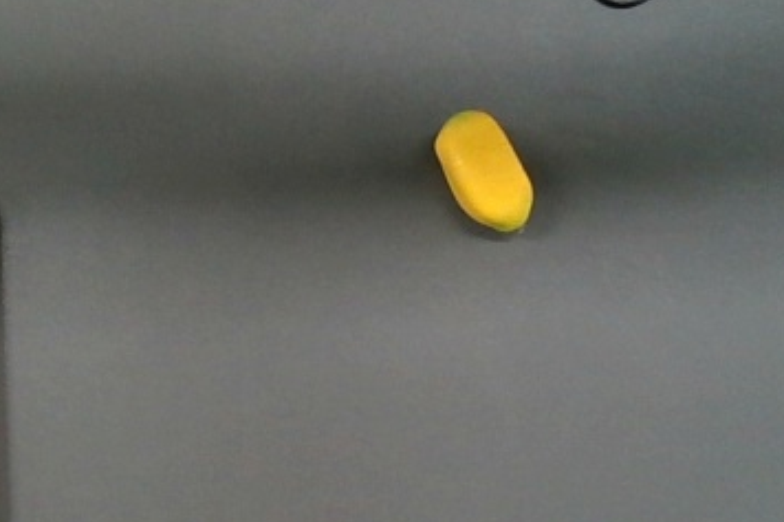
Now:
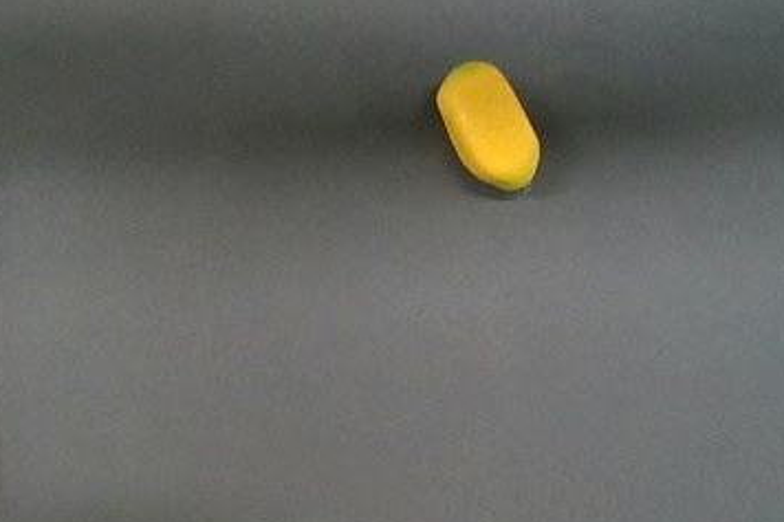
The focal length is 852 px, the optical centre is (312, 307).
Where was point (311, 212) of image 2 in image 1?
[316, 252]
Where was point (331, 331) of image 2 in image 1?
[335, 366]
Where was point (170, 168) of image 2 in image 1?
[182, 211]
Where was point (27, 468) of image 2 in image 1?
[42, 498]
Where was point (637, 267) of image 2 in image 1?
[628, 305]
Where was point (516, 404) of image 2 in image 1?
[513, 436]
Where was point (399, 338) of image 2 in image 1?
[400, 372]
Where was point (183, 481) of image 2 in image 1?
[192, 511]
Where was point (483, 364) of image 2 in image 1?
[481, 398]
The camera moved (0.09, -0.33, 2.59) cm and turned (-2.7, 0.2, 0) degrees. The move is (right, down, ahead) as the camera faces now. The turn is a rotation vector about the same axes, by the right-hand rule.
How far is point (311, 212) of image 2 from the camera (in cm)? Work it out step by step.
Match in image 1: (316, 252)
Lens distortion: small
Without the rotation = (316, 252) rotated by (2.7, -0.2, 0) degrees = (313, 212)
Disparity in x = 313 - 311 = 2 px, too small to triangulate
Estimated depth ≈ 56.6 cm
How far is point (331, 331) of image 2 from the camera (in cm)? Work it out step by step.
Match in image 1: (335, 366)
Lens distortion: small
Without the rotation = (335, 366) rotated by (2.7, -0.2, 0) degrees = (332, 326)
Disparity in y = 326 - 331 = -5 px, too small to triangulate
Estimated depth ≈ 56.7 cm
